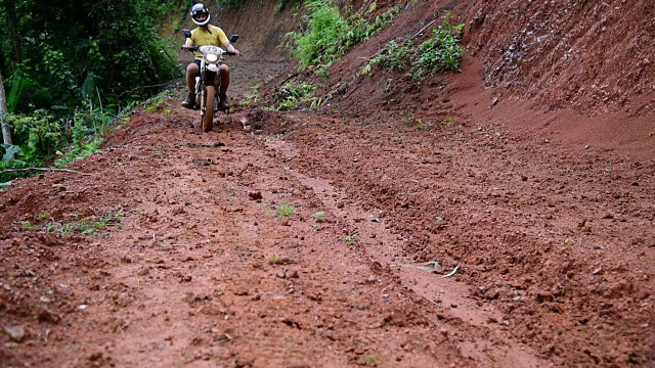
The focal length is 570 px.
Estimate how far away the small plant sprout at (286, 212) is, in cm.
493.8
